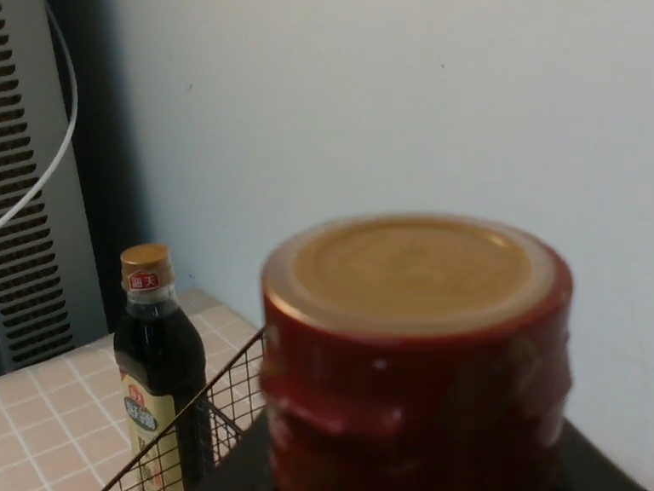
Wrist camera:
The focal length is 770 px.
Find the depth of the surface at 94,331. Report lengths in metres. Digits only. 1.119
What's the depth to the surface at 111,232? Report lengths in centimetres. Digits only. 128.7
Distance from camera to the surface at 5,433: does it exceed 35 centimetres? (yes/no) yes
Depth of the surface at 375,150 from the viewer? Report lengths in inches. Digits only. 26.6
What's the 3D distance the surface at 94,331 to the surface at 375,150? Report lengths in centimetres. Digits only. 61.2
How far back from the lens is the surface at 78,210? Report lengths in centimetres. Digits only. 106.7
